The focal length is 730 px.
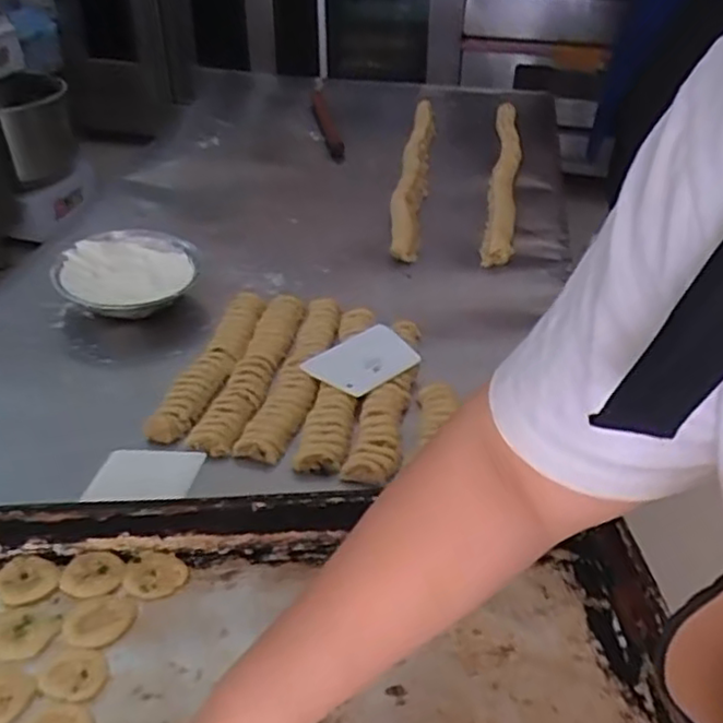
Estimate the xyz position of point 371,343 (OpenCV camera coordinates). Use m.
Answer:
(0.013, -0.022, 0.907)

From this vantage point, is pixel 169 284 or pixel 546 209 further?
pixel 546 209

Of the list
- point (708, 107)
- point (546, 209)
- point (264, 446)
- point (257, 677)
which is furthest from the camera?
point (546, 209)

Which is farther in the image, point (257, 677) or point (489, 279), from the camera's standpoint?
point (489, 279)

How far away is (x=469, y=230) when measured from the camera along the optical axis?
117.6 cm

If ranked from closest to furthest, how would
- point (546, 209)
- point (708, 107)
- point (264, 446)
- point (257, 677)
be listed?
point (708, 107) → point (257, 677) → point (264, 446) → point (546, 209)

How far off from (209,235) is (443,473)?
31.87 inches

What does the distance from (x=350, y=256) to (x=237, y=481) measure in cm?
46.3

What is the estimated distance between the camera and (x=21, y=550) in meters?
0.578

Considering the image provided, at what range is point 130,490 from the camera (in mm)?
736

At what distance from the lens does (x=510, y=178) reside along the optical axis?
1.266 m

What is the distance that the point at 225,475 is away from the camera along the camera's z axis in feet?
2.489

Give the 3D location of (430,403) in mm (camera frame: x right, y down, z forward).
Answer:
(78, 47, 817)

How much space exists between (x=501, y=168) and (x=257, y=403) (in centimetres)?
67.4

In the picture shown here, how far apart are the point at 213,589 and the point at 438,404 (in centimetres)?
34.7

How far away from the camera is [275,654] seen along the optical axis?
0.376 metres

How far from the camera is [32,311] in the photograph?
3.149 ft

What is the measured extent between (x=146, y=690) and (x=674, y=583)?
36.4cm

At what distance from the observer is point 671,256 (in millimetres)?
254

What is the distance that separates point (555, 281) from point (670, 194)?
80.4 cm

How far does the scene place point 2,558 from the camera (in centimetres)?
57.9

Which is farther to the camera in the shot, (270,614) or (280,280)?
(280,280)

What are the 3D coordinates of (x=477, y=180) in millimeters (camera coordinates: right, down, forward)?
(209, -324, 1305)
